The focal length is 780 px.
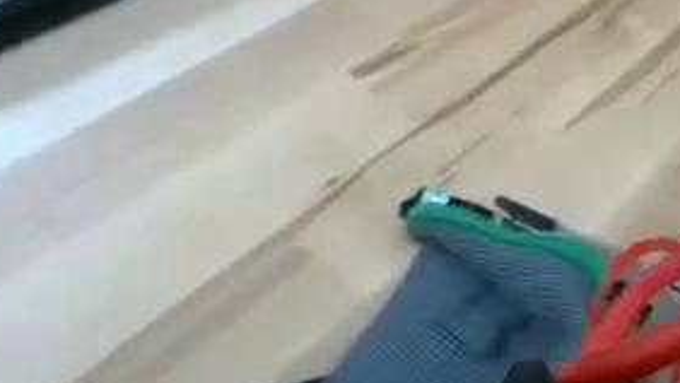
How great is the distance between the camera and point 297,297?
0.281m

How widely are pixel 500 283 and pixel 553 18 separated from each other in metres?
0.254

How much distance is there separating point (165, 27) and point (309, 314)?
159 millimetres

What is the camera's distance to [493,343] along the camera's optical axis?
7.32 inches

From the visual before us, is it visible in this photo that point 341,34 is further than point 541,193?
Yes

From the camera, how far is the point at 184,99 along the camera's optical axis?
34.0cm

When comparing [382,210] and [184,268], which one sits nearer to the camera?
[184,268]

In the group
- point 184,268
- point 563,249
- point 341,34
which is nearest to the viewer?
point 563,249

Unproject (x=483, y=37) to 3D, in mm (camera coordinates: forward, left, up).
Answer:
(385, -71, 76)

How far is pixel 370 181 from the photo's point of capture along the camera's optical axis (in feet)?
1.047

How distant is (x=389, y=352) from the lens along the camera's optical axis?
20.0cm

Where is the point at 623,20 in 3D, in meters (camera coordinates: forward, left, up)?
(0.406, -0.151, 0.092)

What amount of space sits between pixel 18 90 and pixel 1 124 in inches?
0.74

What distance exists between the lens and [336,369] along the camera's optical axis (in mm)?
207

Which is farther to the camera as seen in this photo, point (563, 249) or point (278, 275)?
point (278, 275)

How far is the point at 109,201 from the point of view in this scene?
303mm

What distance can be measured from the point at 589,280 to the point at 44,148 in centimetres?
22.0

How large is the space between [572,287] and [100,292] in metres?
0.167

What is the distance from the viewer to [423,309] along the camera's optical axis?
0.647ft

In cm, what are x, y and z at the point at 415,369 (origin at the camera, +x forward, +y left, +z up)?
(19.5, -1.9, -4.5)

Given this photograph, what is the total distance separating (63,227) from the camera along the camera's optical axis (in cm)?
29.4

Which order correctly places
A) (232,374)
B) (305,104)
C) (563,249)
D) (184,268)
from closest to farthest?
1. (563,249)
2. (232,374)
3. (184,268)
4. (305,104)

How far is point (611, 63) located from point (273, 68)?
0.166 meters
